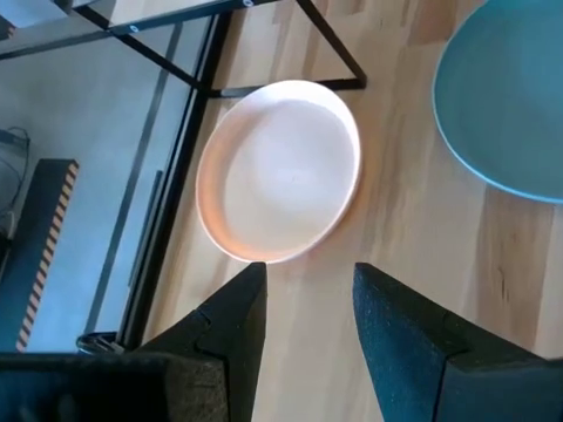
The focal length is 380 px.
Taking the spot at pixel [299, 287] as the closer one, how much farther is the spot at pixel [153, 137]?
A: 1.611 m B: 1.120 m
A
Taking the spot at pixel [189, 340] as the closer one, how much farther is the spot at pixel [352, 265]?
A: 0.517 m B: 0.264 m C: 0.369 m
B
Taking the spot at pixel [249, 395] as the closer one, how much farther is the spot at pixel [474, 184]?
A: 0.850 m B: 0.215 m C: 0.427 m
B
